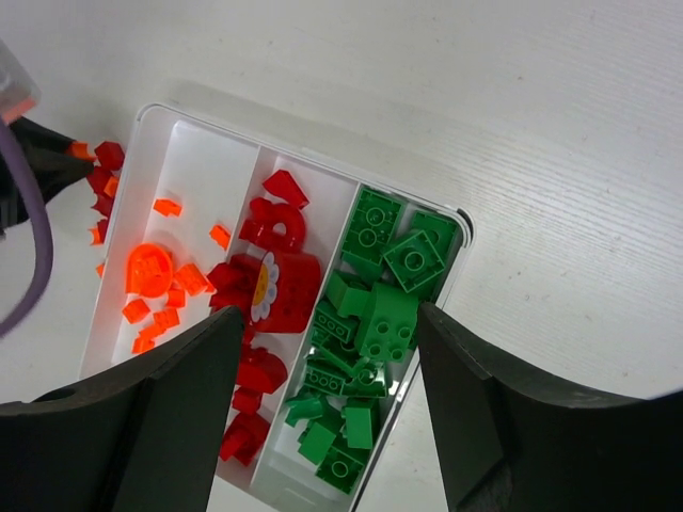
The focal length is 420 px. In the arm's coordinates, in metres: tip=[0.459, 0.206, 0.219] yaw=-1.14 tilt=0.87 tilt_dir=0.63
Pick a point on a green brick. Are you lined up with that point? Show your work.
Green brick: at (413, 260)
Going straight down, the gripper lands at: (389, 278)
Error right in the picture ≈ 0.018 m
Error up in the picture ≈ 0.014 m
Picture right, in the arm's axes = (cos(yaw), sin(yaw)) = (cos(-1.14), sin(-1.14)) = (0.418, -0.909)
Picture up, in the arm's axes = (-sin(yaw), cos(yaw)) = (0.909, 0.418)
Move = error right × picture right + error up × picture up = 0.018 × (0.418, -0.909) + 0.014 × (0.909, 0.418) = (0.020, -0.011) m
Goal = tip + move = (0.459, 0.206) + (0.020, -0.011) = (0.479, 0.195) m
Distance to move = √(0.020² + (-0.011)²) = 0.023 m
Lined up (within 0.02 m)? 0.023 ≥ 0.02, so no
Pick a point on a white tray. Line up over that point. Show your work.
White tray: at (184, 157)
Going straight down, the gripper lands at: (389, 278)
Error right in the picture ≈ -0.177 m
Error up in the picture ≈ 0.102 m
Picture right, in the arm's axes = (cos(yaw), sin(yaw)) = (cos(-1.14), sin(-1.14)) = (0.418, -0.909)
Picture up, in the arm's axes = (-sin(yaw), cos(yaw)) = (0.909, 0.418)
Move = error right × picture right + error up × picture up = -0.177 × (0.418, -0.909) + 0.102 × (0.909, 0.418) = (0.019, 0.204) m
Goal = tip + move = (0.459, 0.206) + (0.019, 0.204) = (0.478, 0.410) m
Distance to move = √(0.019² + 0.204²) = 0.205 m
Lined up to begin with (within 0.02 m)? 0.205 ≥ 0.02, so no
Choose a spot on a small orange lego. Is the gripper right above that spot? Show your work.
Small orange lego: at (167, 207)
Going straight down, the gripper lands at: (389, 278)
Error right in the picture ≈ -0.189 m
Error up in the picture ≈ 0.059 m
Picture right, in the arm's axes = (cos(yaw), sin(yaw)) = (cos(-1.14), sin(-1.14)) = (0.418, -0.909)
Picture up, in the arm's axes = (-sin(yaw), cos(yaw)) = (0.909, 0.418)
Move = error right × picture right + error up × picture up = -0.189 × (0.418, -0.909) + 0.059 × (0.909, 0.418) = (-0.025, 0.196) m
Goal = tip + move = (0.459, 0.206) + (-0.025, 0.196) = (0.434, 0.402) m
Distance to move = √((-0.025)² + 0.196²) = 0.198 m
Lined up (within 0.02 m)? 0.198 ≥ 0.02, so no
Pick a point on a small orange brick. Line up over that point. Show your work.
Small orange brick: at (190, 280)
Going straight down, the gripper lands at: (389, 278)
Error right in the picture ≈ -0.170 m
Error up in the picture ≈ -0.002 m
Picture right, in the arm's axes = (cos(yaw), sin(yaw)) = (cos(-1.14), sin(-1.14)) = (0.418, -0.909)
Picture up, in the arm's axes = (-sin(yaw), cos(yaw)) = (0.909, 0.418)
Move = error right × picture right + error up × picture up = -0.170 × (0.418, -0.909) + (-0.002) × (0.909, 0.418) = (-0.073, 0.154) m
Goal = tip + move = (0.459, 0.206) + (-0.073, 0.154) = (0.386, 0.360) m
Distance to move = √((-0.073)² + 0.154²) = 0.170 m
Lined up to begin with (within 0.02 m)? 0.170 ≥ 0.02, so no
